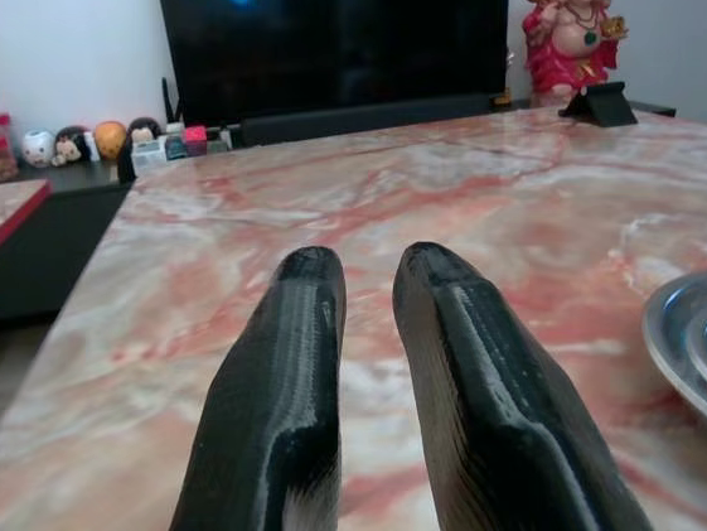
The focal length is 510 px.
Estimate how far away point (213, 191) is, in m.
0.701
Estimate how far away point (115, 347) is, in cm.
37.9
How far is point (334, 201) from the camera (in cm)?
60.8
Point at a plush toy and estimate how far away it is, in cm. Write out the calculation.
Location: (71, 145)
Opposite edges: (65, 128), (72, 162)
Span in pixels = √((72 − 65)² + (162 − 128)²) = 35 px
Actual span ≈ 10.8 cm
Distance from the camera = focal length × actual span / span in pixels = 510 × 10.8 / 35 = 157.4 cm
